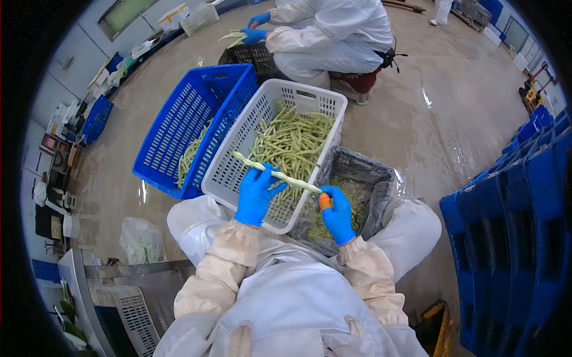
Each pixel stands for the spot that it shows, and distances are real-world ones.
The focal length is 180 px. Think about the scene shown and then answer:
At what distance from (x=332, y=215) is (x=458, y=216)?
0.658 m

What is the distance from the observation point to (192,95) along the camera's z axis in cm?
82.7

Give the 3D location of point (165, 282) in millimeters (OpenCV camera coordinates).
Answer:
(-603, 412, 577)

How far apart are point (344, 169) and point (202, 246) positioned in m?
0.618

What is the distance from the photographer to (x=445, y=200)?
65.2 centimetres

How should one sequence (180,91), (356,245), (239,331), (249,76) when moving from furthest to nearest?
1. (180,91)
2. (249,76)
3. (356,245)
4. (239,331)

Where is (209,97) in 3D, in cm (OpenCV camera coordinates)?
(-55.6, -56.9, 91.9)

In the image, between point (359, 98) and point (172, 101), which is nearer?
point (172, 101)

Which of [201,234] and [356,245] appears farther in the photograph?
[201,234]

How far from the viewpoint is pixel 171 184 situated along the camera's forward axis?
0.815 meters

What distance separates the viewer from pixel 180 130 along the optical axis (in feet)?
2.734

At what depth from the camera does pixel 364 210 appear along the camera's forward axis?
77.3 centimetres

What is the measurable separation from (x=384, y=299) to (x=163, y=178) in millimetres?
1068

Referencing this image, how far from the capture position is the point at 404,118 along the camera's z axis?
32.91 inches

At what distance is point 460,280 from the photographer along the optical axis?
0.569m

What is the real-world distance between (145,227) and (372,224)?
135.4 centimetres

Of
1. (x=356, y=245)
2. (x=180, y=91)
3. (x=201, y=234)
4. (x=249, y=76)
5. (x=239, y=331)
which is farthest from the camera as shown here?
(x=180, y=91)

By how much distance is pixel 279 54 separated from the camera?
0.576m

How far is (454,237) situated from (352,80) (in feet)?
3.009

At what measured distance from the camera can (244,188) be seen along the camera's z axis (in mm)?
380

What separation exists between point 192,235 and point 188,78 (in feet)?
2.811

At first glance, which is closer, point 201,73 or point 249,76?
point 249,76

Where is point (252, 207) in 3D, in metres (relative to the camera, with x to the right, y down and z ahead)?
(-0.097, 0.035, 0.363)
